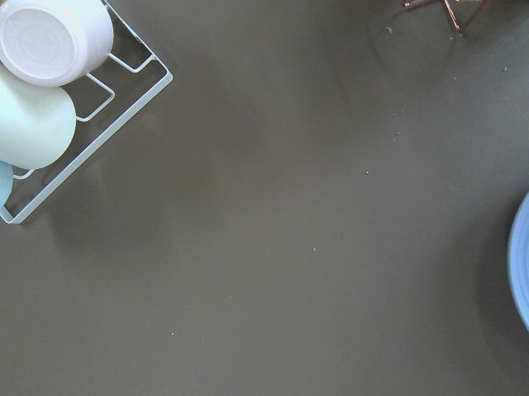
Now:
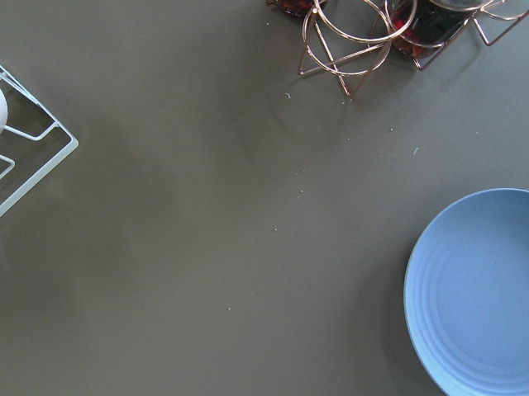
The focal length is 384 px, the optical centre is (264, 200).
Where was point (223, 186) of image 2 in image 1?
[314, 124]
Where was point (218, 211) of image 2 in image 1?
[308, 150]
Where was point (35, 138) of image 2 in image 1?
[134, 70]
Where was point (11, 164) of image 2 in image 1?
[111, 95]
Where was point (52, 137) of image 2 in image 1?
[148, 71]
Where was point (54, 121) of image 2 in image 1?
[152, 54]
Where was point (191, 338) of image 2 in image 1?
[275, 274]
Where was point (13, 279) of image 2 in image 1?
[111, 204]
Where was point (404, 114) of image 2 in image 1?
[522, 52]
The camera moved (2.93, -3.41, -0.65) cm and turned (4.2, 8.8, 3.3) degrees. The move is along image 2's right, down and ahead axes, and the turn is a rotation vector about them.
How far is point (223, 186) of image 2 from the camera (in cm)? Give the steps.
In image 1: (314, 124)
Lens distortion: small
Corrected for the turn = (314, 124) rotated by (-4.2, -8.8, -3.3) degrees = (251, 152)
Disparity in y = 152 - 186 = -34 px
Pixels from centre = 152 - 200 = -48 px
Depth = (focal length · move down - pixels from centre · move ahead) / disparity = (384 · (-3.41) - (-48) · (-0.65)) / (-34) = (-1309.44 - 31.2) / (-34) = -1340.64 / (-34) = 39.4 cm
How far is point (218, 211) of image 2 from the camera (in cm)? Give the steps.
In image 1: (308, 150)
Lens distortion: small
Corrected for the turn = (308, 150) rotated by (-4.2, -8.8, -3.3) degrees = (247, 178)
Disparity in y = 178 - 211 = -33 px
Pixels from centre = 178 - 200 = -22 px
Depth = (focal length · move down - pixels from centre · move ahead) / disparity = (384 · (-3.41) - (-22) · (-0.65)) / (-33) = (-1309.44 - 14.3) / (-33) = -1323.74 / (-33) = 40.1 cm
